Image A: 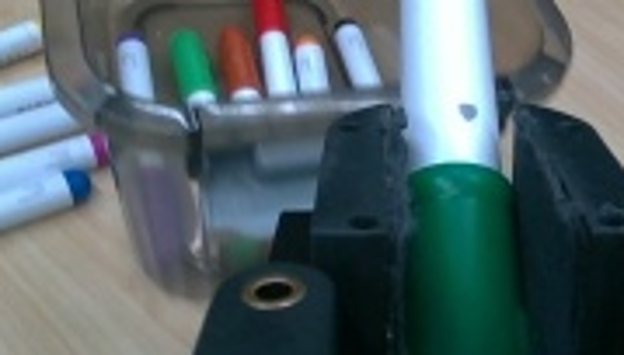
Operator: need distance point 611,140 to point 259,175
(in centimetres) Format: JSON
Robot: {"answer_cm": 24.6}
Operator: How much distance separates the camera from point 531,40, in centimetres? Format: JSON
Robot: {"answer_cm": 25.3}
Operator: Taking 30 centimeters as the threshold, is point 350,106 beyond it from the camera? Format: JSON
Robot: {"answer": false}
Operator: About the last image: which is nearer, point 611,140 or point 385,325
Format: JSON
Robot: {"answer": "point 385,325"}
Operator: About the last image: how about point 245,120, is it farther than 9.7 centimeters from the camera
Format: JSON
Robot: {"answer": true}
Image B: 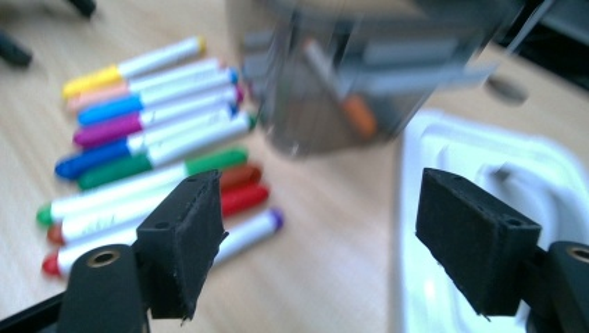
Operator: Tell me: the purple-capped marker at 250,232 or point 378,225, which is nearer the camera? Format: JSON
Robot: {"answer": "purple-capped marker at 250,232"}
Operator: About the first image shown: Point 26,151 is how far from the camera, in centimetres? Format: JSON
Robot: {"answer_cm": 34.9}
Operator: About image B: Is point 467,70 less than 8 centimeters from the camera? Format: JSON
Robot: {"answer": false}
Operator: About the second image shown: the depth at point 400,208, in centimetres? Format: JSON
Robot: {"answer_cm": 22.3}
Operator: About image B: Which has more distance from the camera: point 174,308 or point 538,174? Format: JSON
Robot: {"answer": "point 538,174"}
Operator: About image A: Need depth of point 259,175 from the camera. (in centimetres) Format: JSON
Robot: {"answer_cm": 22.3}
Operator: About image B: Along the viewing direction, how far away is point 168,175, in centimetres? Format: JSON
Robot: {"answer_cm": 20.6}
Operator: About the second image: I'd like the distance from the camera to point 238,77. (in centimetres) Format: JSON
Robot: {"answer_cm": 28.8}
